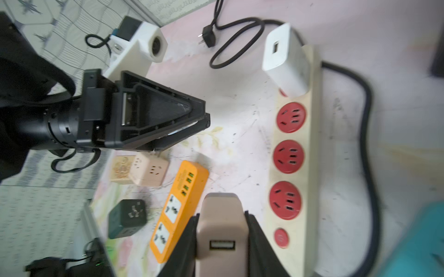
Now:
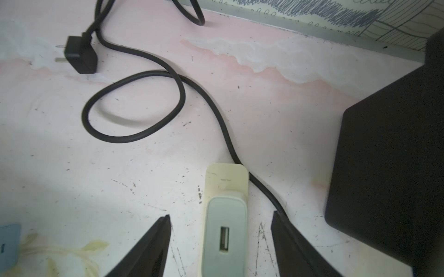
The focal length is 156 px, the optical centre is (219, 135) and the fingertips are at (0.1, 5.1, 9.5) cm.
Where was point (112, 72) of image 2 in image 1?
[223, 41]
